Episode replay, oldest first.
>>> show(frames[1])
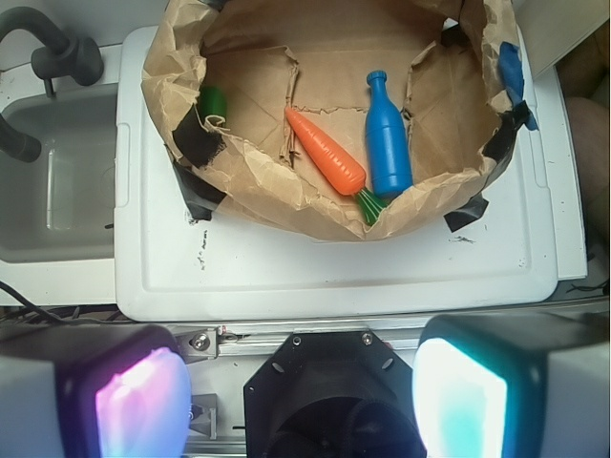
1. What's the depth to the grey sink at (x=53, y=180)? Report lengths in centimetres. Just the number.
34
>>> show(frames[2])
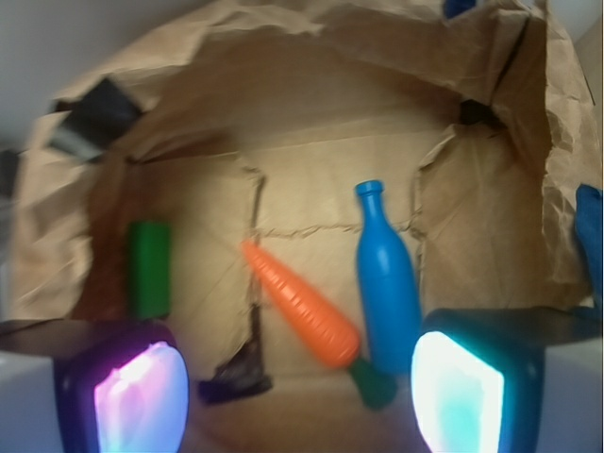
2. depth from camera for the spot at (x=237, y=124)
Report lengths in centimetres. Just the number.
22
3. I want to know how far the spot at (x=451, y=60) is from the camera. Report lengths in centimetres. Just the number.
15
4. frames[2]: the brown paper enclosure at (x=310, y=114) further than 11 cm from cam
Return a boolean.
True
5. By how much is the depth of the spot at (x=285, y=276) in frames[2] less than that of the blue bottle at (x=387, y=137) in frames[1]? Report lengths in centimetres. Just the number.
7
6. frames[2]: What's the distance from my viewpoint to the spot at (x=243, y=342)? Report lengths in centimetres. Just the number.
20
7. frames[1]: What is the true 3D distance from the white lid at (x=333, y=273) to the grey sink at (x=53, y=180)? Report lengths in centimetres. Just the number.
33
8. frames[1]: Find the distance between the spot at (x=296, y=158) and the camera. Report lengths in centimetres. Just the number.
28
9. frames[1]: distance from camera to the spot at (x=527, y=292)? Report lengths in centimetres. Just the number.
28
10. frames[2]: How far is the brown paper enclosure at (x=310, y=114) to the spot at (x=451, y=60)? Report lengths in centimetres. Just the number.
10
